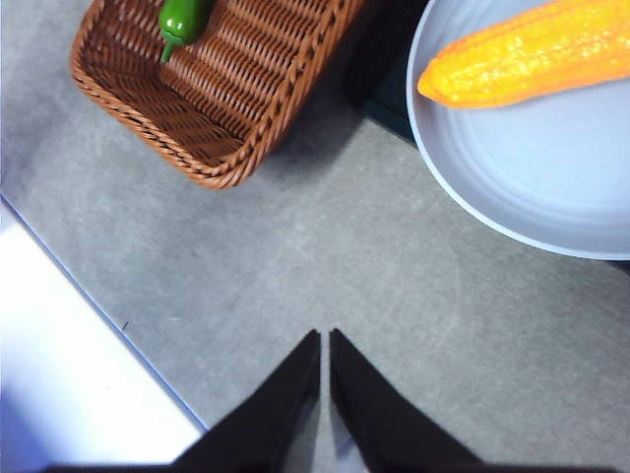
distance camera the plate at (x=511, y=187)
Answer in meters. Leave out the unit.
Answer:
0.252
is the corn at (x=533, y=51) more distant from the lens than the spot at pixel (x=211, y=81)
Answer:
No
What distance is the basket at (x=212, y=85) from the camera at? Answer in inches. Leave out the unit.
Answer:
13.7
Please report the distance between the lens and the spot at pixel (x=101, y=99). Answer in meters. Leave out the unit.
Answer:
0.318
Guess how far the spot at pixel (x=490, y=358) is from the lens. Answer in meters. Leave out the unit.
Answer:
0.252
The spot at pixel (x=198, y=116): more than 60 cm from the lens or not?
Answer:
No
